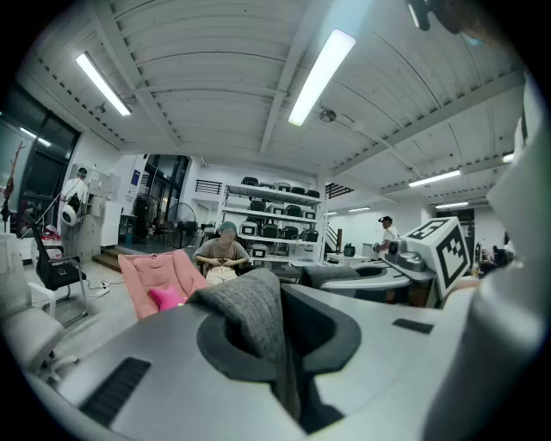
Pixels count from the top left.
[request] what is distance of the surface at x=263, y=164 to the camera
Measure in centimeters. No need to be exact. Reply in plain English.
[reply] Seen from the camera, the surface at x=263, y=164 lies at a depth of 294 cm.
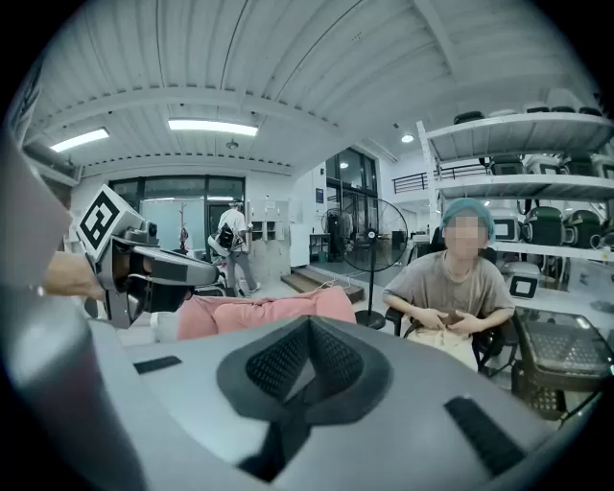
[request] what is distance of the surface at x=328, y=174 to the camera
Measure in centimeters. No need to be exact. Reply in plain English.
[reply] Seen from the camera, the surface at x=328, y=174 lies at a depth of 491 cm.
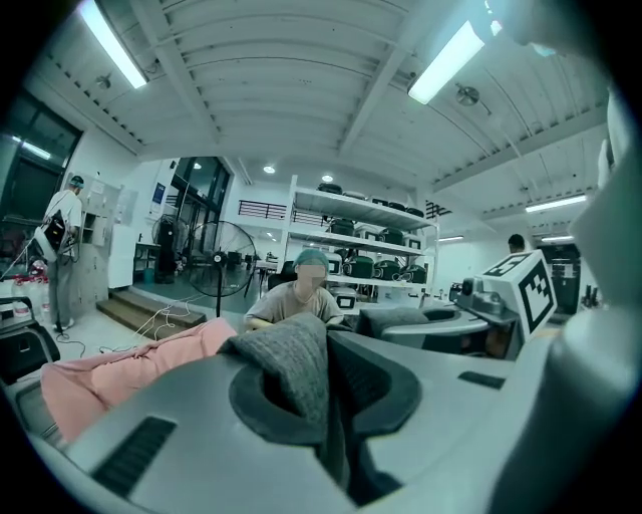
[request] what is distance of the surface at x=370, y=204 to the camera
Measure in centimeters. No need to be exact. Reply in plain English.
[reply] Seen from the camera, the surface at x=370, y=204 lies at a depth of 161 cm.
